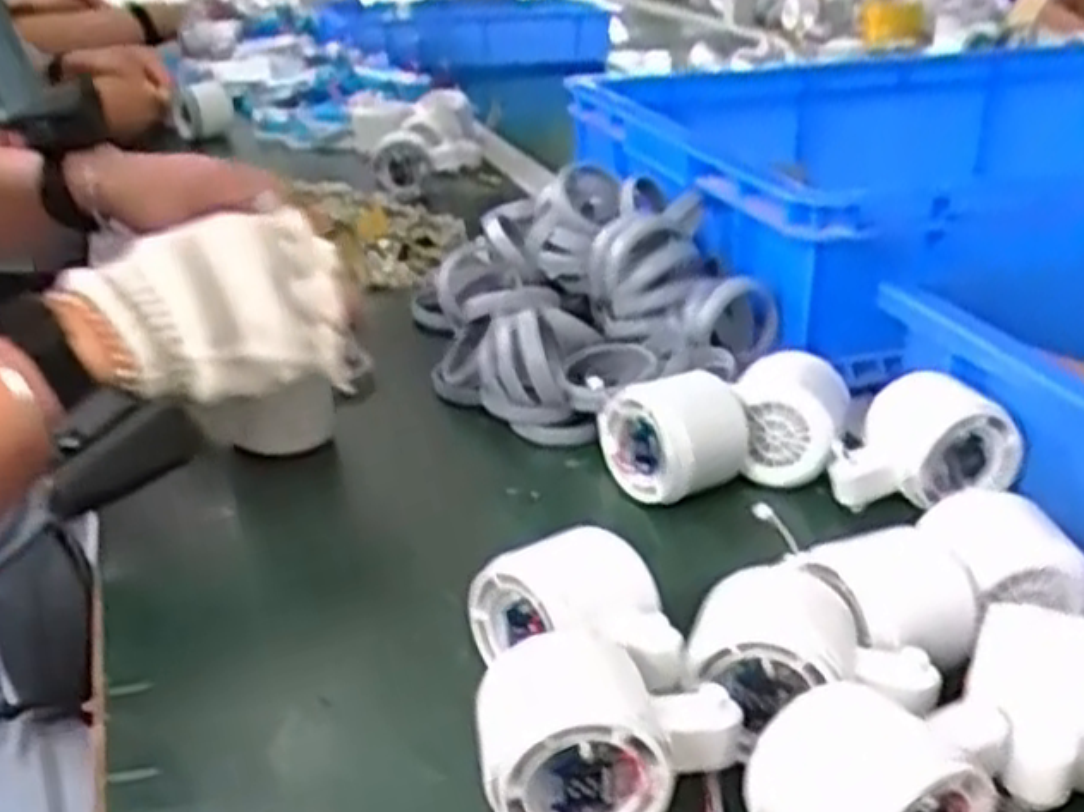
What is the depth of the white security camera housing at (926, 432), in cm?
59.4
